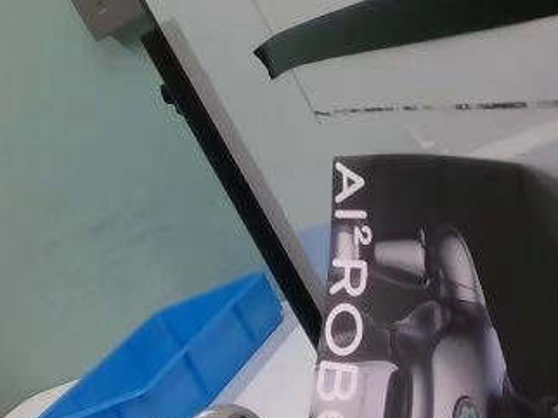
**Question:** Can you see whether the spot at column 470, row 273 or the spot at column 89, row 221 is farther from the camera? Tell me briefly.
**Answer:** The spot at column 89, row 221 is deeper.

**Question:** What's the range from the camera to the spot at column 222, row 311? Tell me briefly.
**Answer:** 1.52 m, roughly.

**Question:** What's farther from the viewpoint: the spot at column 136, row 143 or the spot at column 486, row 148? Tell me briefly.
**Answer:** The spot at column 136, row 143, I'd say.

**Question:** What's the distance from my viewpoint to the spot at column 108, row 18? Tell me briefly.
**Answer:** Its depth is about 1.60 m.

**Question:** Would the spot at column 439, row 255 be more than 0.14 m from the camera in this shot? Write 1 for yes and 0 for no.
**Answer:** 1

**Question:** how far between the spot at column 136, row 143 and the spot at column 470, row 273
Tell me briefly.
**Answer:** Somewhere around 1.50 m.

